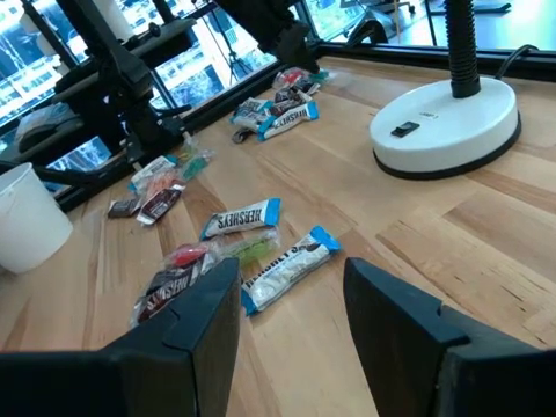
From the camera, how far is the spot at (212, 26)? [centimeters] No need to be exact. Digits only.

330

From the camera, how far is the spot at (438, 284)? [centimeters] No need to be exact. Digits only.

25

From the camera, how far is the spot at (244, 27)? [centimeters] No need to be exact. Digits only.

53

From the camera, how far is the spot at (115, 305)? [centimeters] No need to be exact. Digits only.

38

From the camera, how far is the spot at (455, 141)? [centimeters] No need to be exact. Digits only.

31

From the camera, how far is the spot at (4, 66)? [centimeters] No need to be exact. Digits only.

304

